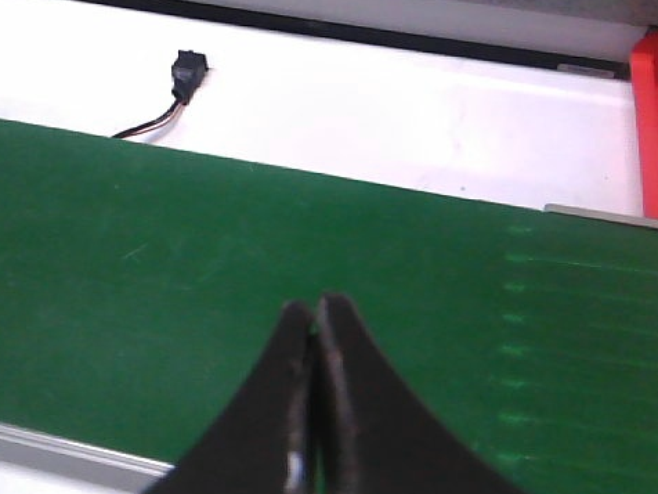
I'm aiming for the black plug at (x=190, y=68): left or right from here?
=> left
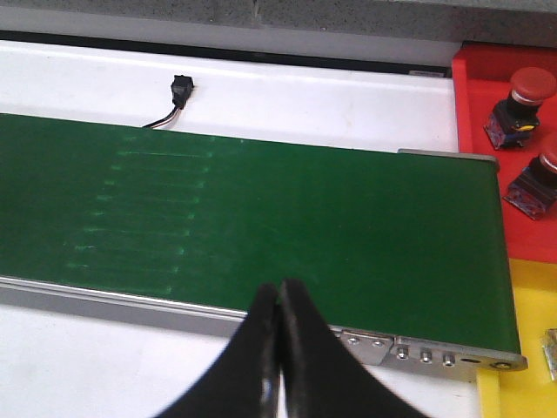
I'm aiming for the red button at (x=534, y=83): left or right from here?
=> right
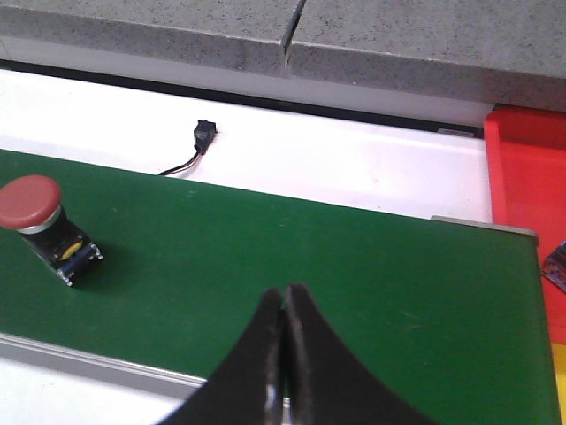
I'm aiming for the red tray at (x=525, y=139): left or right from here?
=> right
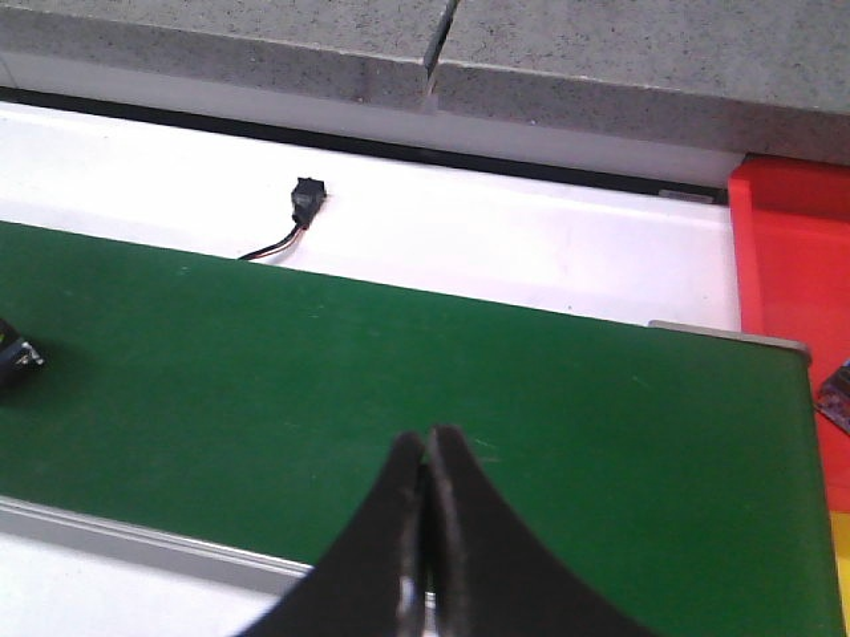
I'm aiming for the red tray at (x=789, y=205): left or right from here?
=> right
